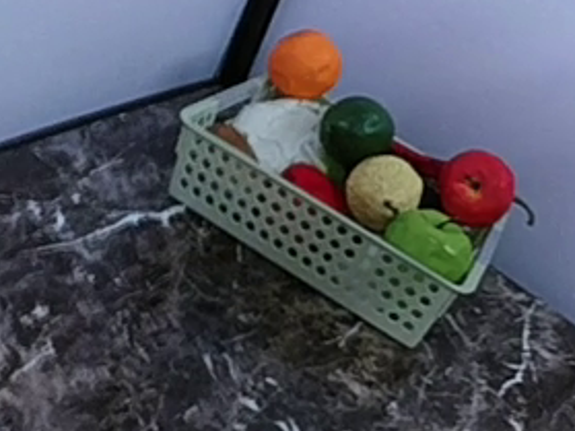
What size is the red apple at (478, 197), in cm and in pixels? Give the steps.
Actual size ≈ 7.4 cm
Edge pixels: (478, 151), (478, 227)
Size in pixels = 227 − 151 = 76 px
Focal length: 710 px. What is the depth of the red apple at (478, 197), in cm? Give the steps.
Distance from the camera = focal length × actual size / size in pixels = 710 × 7.4 / 76 = 69.1 cm
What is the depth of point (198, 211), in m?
0.632
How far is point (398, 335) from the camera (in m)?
0.616
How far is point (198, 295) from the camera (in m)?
0.555
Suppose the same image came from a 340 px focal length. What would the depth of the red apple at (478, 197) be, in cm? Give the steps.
Distance from the camera = focal length × actual size / size in pixels = 340 × 7.4 / 76 = 33.1 cm
